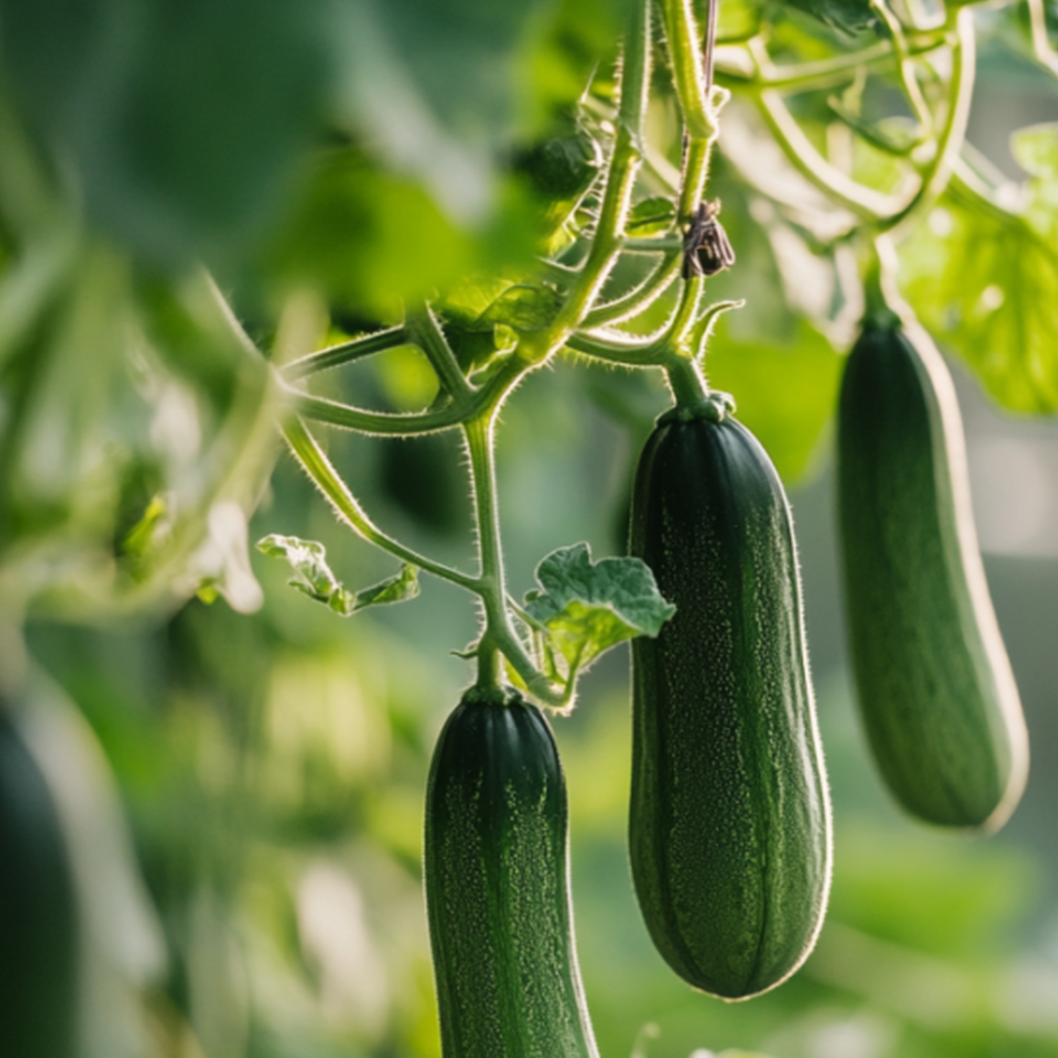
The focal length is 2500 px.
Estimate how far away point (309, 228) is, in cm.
48.2
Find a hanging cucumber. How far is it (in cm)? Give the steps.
Location: (724, 719)
Endpoints: (709, 417), (740, 999)
Apparent span = sqrt((740 - 709)**2 + (999 - 417)**2) = 583 px
Real span ~ 15.5 cm
Depth = focal length * real span / apparent span = 2500 * 15.5 / 583 = 66.5 cm
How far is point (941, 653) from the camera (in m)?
0.793
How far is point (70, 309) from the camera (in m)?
0.483
